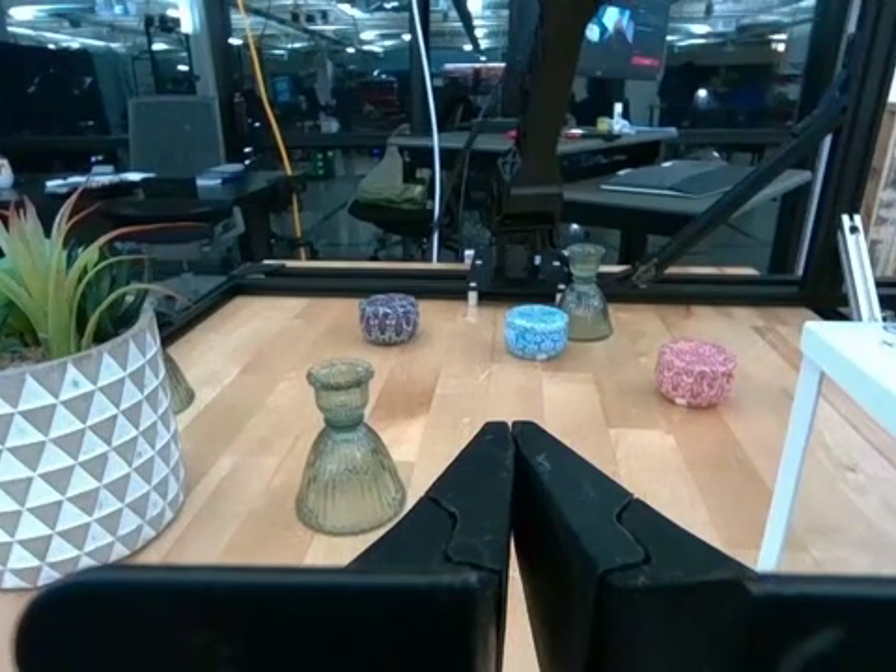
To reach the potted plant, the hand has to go left.
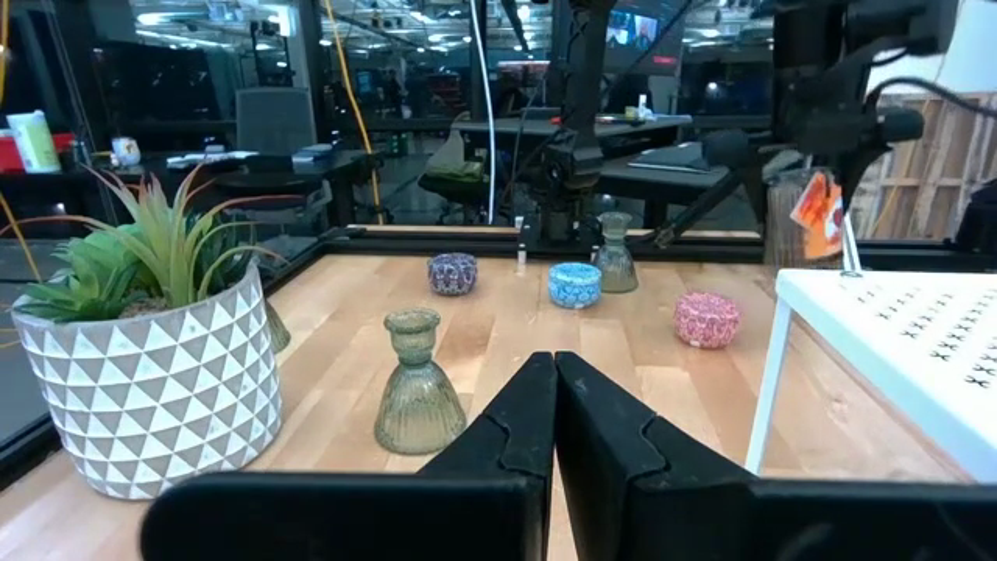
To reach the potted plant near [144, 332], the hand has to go left.
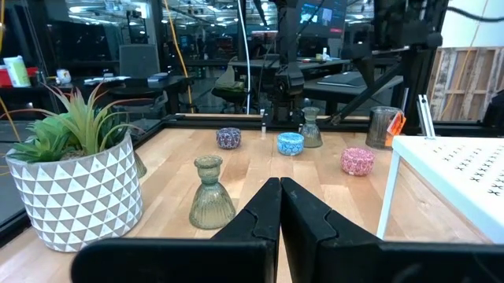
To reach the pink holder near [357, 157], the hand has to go right.
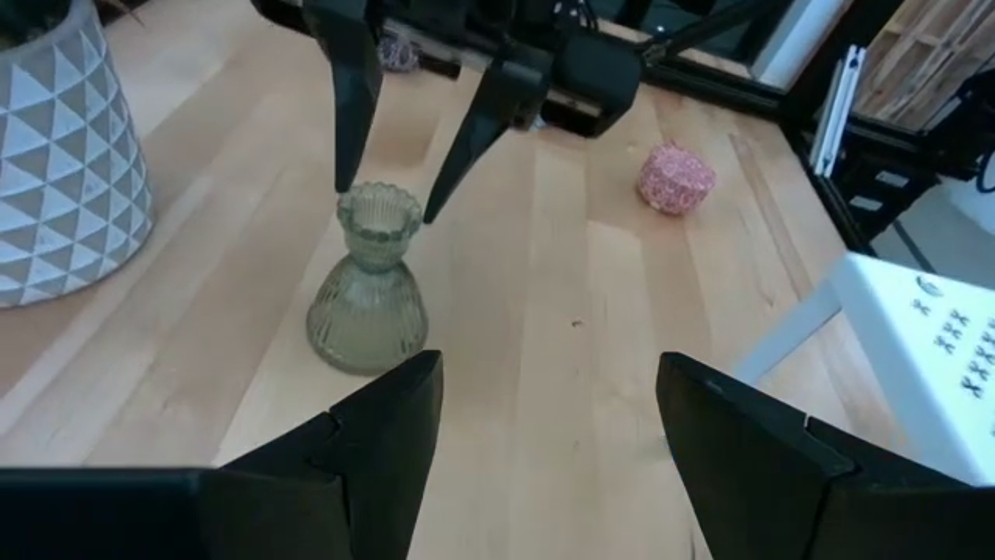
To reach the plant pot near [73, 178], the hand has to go left.
